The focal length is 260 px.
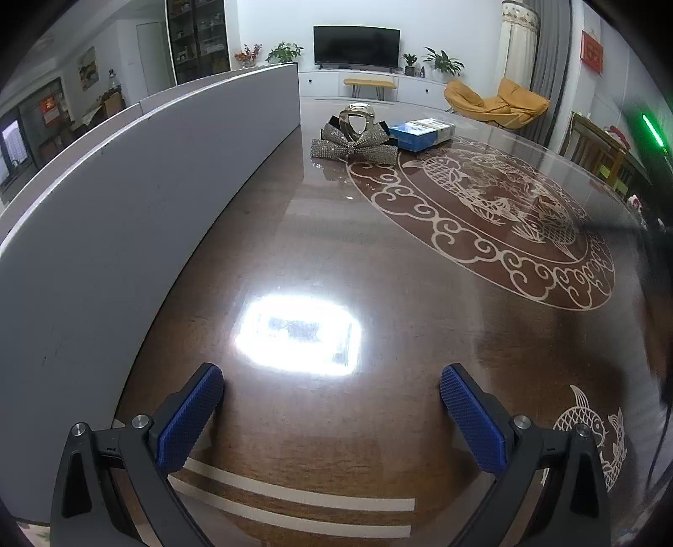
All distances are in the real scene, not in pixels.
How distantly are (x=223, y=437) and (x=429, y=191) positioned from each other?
0.241 metres

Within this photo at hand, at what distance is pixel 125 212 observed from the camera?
3.95 inches

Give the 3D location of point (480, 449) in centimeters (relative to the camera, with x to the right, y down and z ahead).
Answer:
(5.1, 5.3, 6.4)

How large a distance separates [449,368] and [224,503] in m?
0.118

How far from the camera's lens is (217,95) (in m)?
0.138

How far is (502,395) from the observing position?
0.105 metres

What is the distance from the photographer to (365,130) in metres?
0.225

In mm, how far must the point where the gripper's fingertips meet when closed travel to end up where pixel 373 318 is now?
32

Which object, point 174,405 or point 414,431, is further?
point 414,431

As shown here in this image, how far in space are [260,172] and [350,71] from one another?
8.992ft

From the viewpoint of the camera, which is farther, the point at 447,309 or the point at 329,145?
the point at 329,145

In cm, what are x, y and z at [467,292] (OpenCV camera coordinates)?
(8.5, 0.0, 14.5)

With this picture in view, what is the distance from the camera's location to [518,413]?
3.87 inches

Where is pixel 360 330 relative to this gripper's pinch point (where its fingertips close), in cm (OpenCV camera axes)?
(1.6, -1.5, 0.1)

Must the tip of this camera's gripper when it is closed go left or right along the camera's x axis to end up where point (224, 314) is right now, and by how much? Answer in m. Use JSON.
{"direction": "left", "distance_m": 0.059}

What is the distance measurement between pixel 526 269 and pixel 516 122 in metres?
2.070

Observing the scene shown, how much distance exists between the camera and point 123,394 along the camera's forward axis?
0.341 ft

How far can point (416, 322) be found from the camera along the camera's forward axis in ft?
0.437

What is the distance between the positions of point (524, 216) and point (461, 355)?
18.9cm

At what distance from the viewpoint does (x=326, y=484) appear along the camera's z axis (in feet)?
0.283

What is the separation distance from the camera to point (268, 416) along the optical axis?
105 mm

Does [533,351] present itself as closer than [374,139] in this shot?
Yes

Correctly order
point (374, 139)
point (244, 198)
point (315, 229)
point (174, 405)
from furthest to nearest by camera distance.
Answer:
point (374, 139), point (244, 198), point (315, 229), point (174, 405)

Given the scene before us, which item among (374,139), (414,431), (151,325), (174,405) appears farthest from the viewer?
(374,139)

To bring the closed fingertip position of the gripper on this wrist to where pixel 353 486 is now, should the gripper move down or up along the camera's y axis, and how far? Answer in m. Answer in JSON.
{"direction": "down", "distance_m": 0.046}

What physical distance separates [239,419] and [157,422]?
46 millimetres

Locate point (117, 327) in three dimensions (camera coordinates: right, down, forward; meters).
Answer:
(-0.114, 0.019, 0.103)
